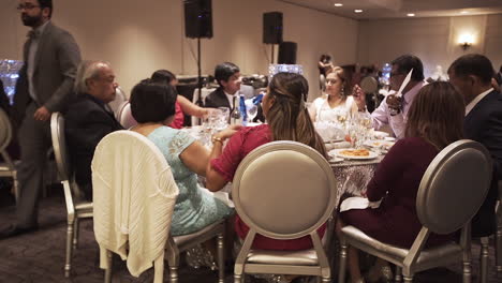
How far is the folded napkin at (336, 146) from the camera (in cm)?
257.1
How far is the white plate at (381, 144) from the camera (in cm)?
269.8
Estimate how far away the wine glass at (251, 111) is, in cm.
324.2
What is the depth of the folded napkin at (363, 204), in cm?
209.2
